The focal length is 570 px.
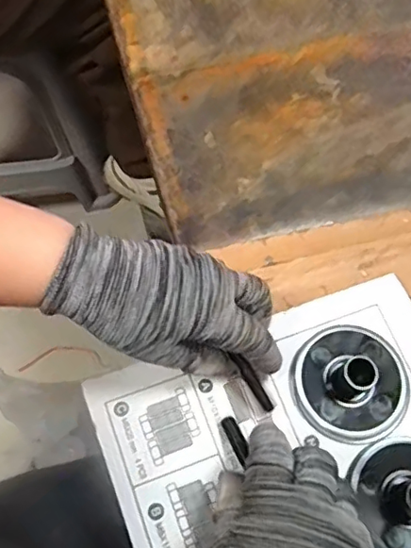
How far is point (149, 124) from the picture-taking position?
45.7 centimetres

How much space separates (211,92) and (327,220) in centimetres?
14.6

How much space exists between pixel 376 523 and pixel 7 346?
93.2 cm

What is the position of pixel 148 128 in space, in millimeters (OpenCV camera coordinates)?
(-45, -114, 456)

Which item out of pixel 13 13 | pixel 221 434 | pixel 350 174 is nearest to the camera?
pixel 221 434

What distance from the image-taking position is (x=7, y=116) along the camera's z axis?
142.0cm

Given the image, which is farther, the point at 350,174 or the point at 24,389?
the point at 24,389

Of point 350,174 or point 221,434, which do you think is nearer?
point 221,434

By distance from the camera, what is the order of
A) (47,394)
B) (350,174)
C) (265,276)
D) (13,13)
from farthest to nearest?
(47,394) → (13,13) → (350,174) → (265,276)

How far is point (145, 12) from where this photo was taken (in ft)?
1.673

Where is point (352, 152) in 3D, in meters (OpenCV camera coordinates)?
(0.116, -0.096, 0.458)

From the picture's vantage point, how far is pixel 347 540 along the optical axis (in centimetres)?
26.9

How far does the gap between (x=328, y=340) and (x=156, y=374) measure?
0.378 feet

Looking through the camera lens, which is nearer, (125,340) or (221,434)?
(125,340)

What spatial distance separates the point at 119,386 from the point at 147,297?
90 mm

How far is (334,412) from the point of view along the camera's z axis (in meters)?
0.358

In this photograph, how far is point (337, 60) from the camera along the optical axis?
1.623 feet

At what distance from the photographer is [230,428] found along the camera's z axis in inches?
13.77

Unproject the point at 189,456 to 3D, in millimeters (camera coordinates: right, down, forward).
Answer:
(-9, 111, 346)

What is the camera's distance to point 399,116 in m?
0.474

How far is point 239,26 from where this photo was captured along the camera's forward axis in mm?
512

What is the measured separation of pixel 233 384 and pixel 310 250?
11.9cm

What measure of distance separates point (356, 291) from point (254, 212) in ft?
0.314
